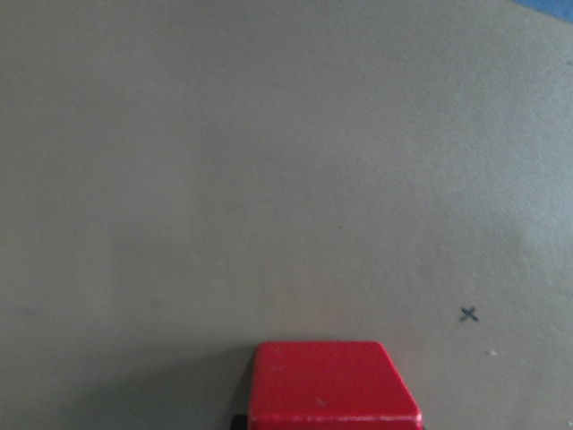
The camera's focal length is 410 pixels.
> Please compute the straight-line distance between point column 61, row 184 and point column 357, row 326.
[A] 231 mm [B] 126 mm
B
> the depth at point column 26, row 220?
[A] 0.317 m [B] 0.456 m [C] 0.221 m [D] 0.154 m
D
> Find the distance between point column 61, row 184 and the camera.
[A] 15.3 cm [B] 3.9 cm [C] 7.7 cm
A
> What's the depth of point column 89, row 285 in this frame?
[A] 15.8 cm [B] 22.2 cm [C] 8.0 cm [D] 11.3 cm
A
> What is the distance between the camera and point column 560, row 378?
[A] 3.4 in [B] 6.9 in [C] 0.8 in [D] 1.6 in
B
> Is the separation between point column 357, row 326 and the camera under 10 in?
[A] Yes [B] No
A
